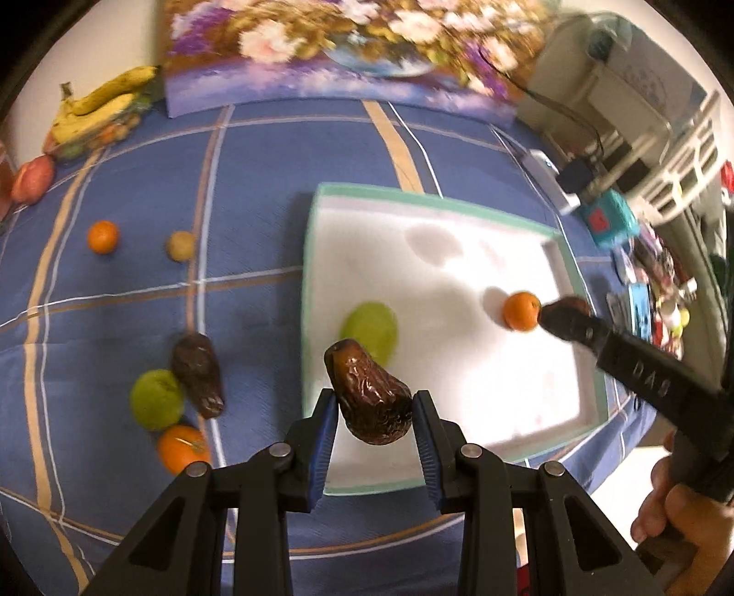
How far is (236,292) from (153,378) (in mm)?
91

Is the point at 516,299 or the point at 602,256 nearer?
the point at 516,299

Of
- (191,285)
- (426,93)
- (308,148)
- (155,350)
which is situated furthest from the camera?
(426,93)

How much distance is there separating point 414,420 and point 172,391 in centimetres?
14.0

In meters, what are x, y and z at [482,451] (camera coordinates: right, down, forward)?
(0.034, 0.039, 0.074)

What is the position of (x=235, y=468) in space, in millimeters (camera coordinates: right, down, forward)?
(-42, 45, 71)

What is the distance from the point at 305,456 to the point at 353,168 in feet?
0.89

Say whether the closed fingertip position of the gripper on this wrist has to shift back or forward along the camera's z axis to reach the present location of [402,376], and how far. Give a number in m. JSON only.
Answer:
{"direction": "forward", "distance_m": 0.071}

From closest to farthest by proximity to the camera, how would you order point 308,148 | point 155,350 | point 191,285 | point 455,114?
1. point 155,350
2. point 191,285
3. point 308,148
4. point 455,114

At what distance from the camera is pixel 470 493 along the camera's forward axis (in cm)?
6.3

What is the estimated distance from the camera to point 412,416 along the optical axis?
0.11 m

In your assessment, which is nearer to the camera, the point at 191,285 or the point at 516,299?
the point at 191,285

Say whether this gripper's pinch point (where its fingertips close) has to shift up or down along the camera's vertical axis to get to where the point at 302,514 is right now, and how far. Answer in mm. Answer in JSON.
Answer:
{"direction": "down", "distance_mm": 94}

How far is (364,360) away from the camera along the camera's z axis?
11.4 centimetres

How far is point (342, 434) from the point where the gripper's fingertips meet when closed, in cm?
6.7

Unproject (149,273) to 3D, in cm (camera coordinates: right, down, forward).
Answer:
(-18.6, -4.1, 18.0)

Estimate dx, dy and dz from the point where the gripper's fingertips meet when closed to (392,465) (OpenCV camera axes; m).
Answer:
(0.015, 0.065, 0.048)

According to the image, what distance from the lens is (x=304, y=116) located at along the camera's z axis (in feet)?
0.92

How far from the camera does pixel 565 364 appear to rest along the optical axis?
0.801 ft

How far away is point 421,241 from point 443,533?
9.74 inches

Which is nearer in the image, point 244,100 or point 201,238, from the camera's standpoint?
point 201,238

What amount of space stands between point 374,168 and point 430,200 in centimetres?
7.6

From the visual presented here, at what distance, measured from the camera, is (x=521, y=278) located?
0.871 feet

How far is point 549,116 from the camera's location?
0.43m

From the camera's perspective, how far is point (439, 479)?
6.8 cm

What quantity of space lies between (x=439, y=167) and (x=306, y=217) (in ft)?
0.58

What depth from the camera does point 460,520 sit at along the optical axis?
0.556 ft
